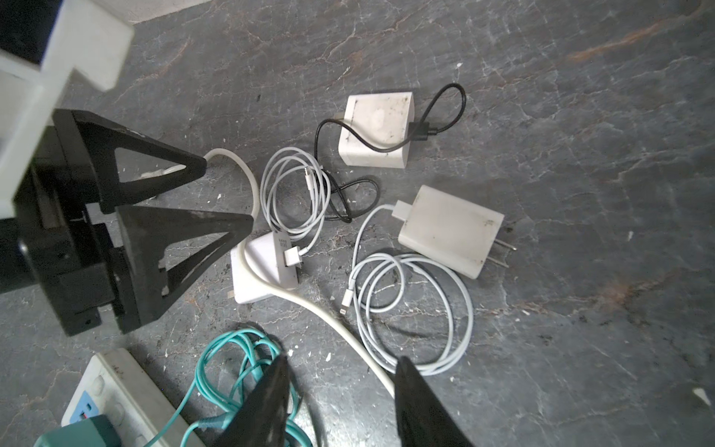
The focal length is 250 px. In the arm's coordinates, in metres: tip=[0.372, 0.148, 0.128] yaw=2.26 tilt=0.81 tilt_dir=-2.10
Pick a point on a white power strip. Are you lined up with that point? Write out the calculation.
White power strip: pixel (117, 392)
Where the gripper would land if it went straight down: (389, 330)
Offset right in the picture ~ -0.265 m
Offset up in the picture ~ -0.059 m
Picture right, in the arm's axes = (cos(yaw), sin(yaw)) = (cos(2.26), sin(2.26)) = (-0.636, 0.772)
Picture up, in the arm's axes = (-sin(yaw), cos(yaw)) = (-0.772, -0.636)
Move = offset right * picture right + offset up * picture up = -0.265 * (-0.636, 0.772) + (-0.059) * (-0.772, -0.636) = (0.214, -0.167) m
New position = tip + move = (0.372, 0.148) + (0.214, -0.167) = (0.586, -0.019) m
Length of the move = sqrt(0.214**2 + (-0.167)**2) = 0.271 m
Lined up (within 0.02 m)? 0.271 >= 0.02, so no
